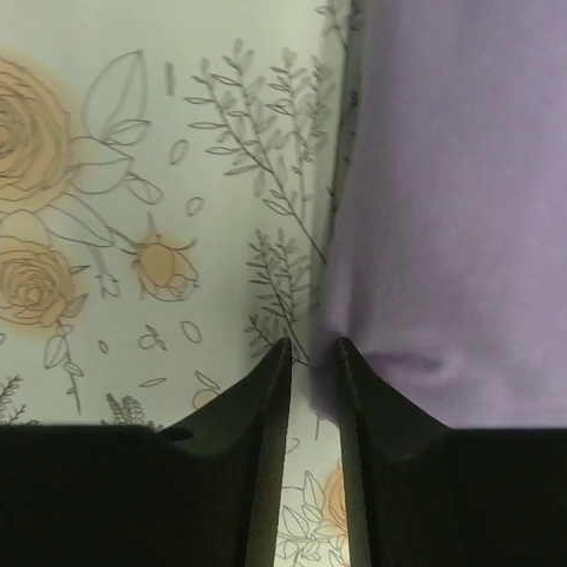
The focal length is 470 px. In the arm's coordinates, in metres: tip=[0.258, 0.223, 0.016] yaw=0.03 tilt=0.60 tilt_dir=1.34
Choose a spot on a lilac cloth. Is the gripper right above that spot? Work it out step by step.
Lilac cloth: pixel (512, 268)
Going straight down, the gripper lands at: (310, 343)
Offset right in the picture ~ 0.065 m
Offset up in the picture ~ 0.024 m
Picture right, in the arm's axes = (cos(yaw), sin(yaw)) = (cos(0.03), sin(0.03)) = (1.000, 0.030)
Picture up, in the arm's axes = (-sin(yaw), cos(yaw)) = (-0.030, 1.000)
Move = offset right * picture right + offset up * picture up = 0.065 * (1.000, 0.030) + 0.024 * (-0.030, 1.000) = (0.064, 0.026) m
Goal = tip + move = (0.258, 0.223) + (0.064, 0.026) = (0.322, 0.249) m
Length of the move = sqrt(0.064**2 + 0.026**2) = 0.069 m
Lined up (within 0.02 m)? 0.069 >= 0.02, so no
